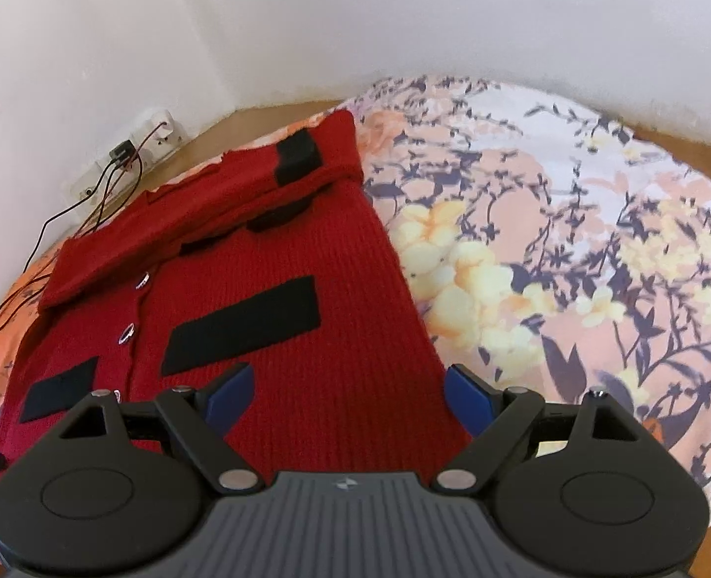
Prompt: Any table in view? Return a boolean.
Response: True

